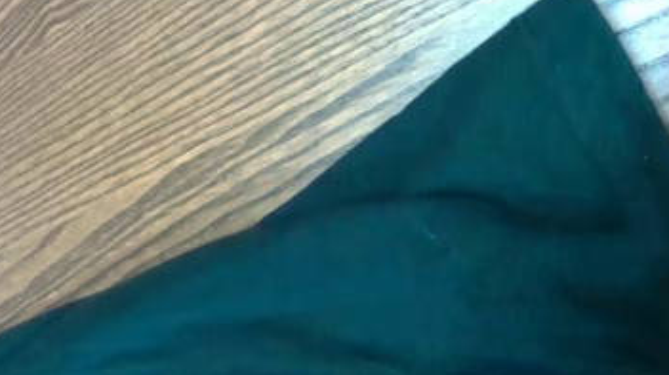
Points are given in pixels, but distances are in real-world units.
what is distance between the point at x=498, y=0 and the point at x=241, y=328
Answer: About 15.5 centimeters, straight-line.
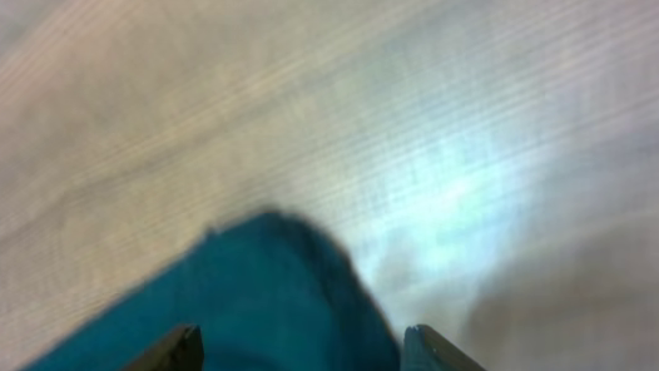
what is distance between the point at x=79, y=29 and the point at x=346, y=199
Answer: About 24.5 centimeters, straight-line.
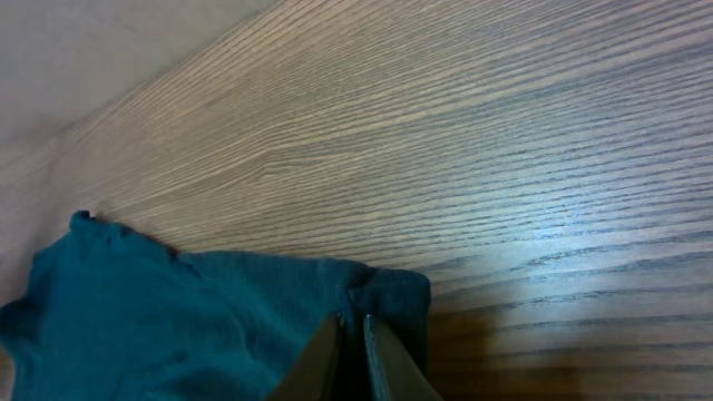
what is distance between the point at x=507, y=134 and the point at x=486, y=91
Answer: About 3.0 centimeters, straight-line.
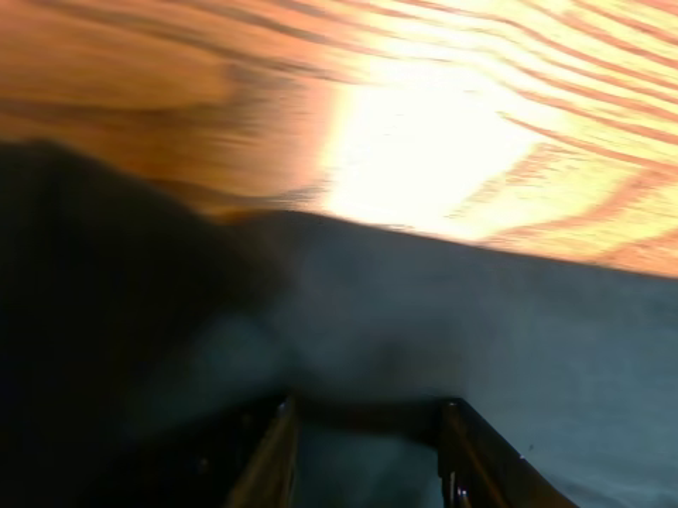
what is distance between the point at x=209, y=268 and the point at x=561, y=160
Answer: About 8.1 centimeters, straight-line.
